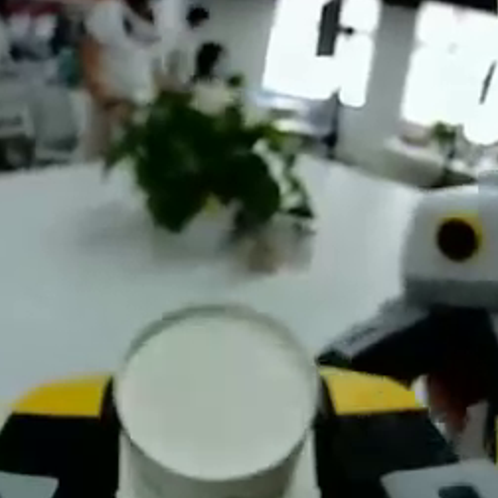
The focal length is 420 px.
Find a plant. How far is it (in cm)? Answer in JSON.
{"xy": [198, 155], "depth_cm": 72.9}
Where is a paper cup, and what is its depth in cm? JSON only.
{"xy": [216, 388], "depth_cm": 9.6}
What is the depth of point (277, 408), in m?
0.09
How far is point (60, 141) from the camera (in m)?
2.64
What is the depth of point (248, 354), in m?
0.10
